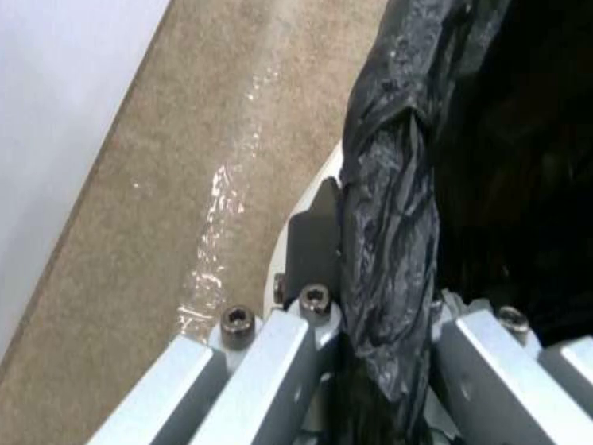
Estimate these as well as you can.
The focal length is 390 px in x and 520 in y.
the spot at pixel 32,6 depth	32.8 cm
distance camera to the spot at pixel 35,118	35.5 cm
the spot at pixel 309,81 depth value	55.7 cm
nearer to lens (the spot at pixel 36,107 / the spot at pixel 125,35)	the spot at pixel 36,107
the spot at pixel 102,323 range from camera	40.9 cm
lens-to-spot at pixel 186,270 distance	43.8 cm
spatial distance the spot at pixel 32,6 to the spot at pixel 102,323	23.1 cm
